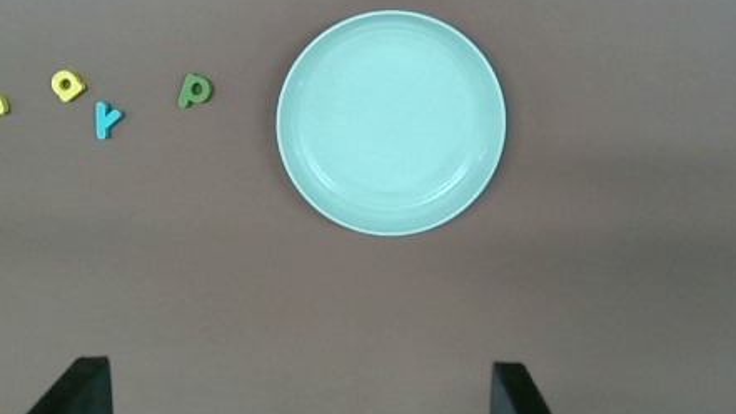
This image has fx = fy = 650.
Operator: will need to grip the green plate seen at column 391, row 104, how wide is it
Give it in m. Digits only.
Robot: 0.197
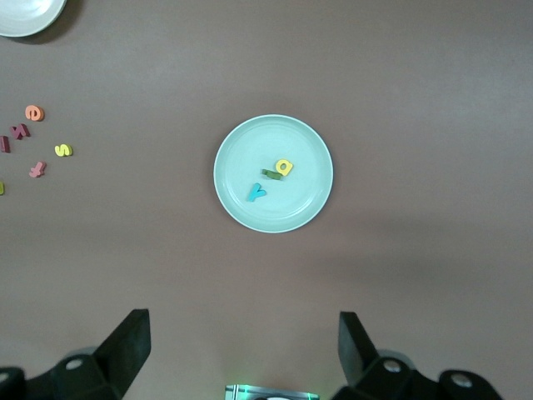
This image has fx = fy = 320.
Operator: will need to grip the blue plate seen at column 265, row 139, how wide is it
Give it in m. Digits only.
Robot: 0.197
